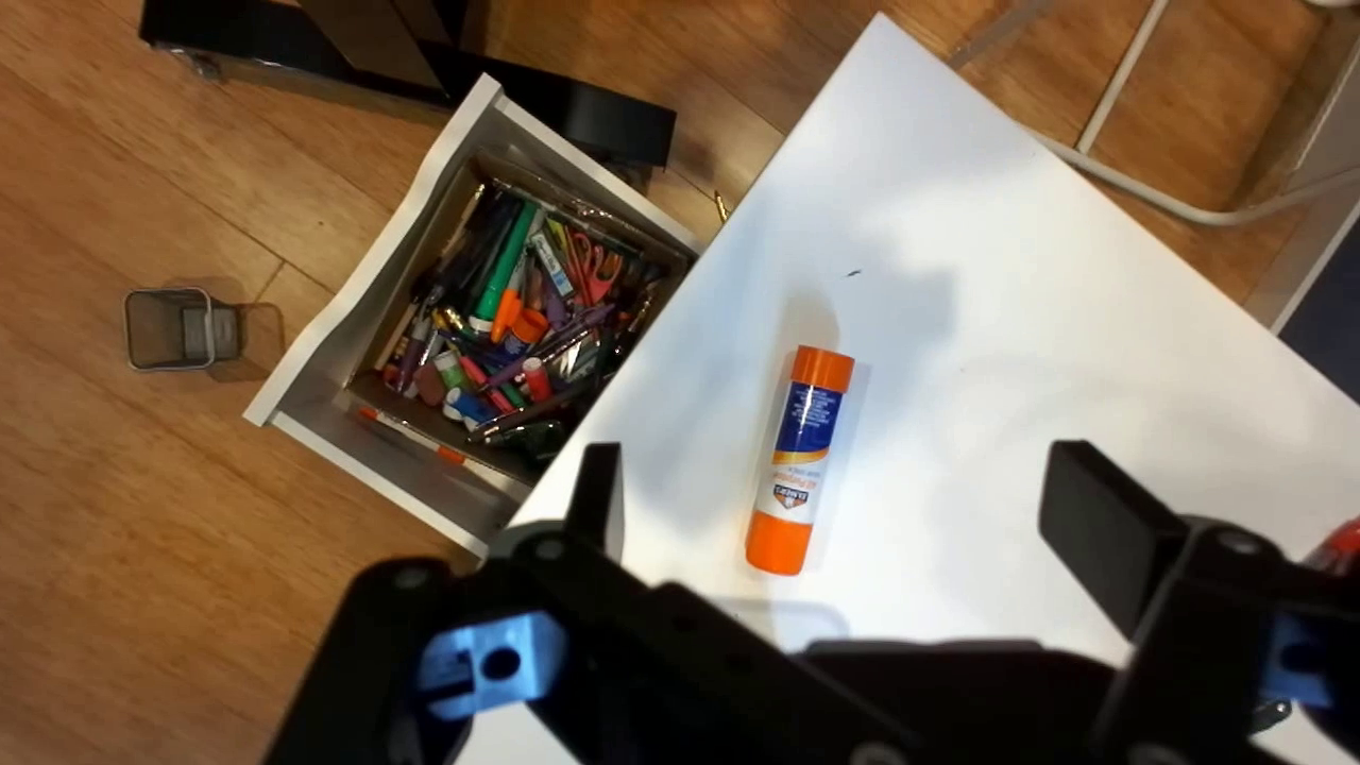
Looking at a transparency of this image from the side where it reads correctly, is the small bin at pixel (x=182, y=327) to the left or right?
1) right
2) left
2

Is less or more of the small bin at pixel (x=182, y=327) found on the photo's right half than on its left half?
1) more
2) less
2

